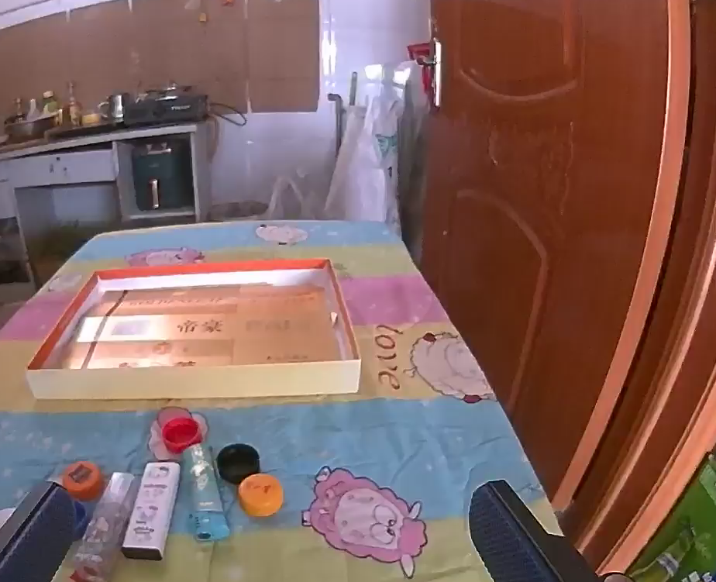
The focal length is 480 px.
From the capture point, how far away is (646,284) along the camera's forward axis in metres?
0.542

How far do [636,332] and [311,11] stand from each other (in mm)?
2091

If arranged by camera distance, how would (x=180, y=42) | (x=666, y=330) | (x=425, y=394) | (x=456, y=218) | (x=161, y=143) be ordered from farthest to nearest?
1. (x=180, y=42)
2. (x=161, y=143)
3. (x=456, y=218)
4. (x=666, y=330)
5. (x=425, y=394)

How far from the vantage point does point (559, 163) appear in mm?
690

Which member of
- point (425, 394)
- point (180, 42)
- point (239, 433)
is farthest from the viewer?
point (180, 42)

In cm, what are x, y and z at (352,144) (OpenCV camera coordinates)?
(-0.9, -54.0, 171.2)

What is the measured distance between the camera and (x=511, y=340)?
0.888 m

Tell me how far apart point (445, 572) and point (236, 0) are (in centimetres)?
237.9

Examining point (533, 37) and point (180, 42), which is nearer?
point (533, 37)

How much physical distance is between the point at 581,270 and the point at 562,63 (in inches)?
12.49

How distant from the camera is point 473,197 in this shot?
40.50 inches

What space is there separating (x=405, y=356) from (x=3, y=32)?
2.644 meters

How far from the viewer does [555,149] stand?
698mm

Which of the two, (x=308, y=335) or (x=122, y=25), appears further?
(x=122, y=25)

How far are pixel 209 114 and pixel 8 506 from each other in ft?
6.416

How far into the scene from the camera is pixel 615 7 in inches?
19.03

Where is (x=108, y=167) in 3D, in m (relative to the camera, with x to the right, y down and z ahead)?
(-0.972, -0.521, 1.685)

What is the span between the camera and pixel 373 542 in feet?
0.878

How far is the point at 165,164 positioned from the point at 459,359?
5.667 ft

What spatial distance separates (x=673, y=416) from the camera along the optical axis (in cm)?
50.7

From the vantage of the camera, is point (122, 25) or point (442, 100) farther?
point (122, 25)

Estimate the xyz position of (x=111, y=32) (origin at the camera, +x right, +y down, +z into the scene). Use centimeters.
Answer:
(-112.1, -131.7, 187.0)

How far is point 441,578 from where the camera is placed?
24.6 cm
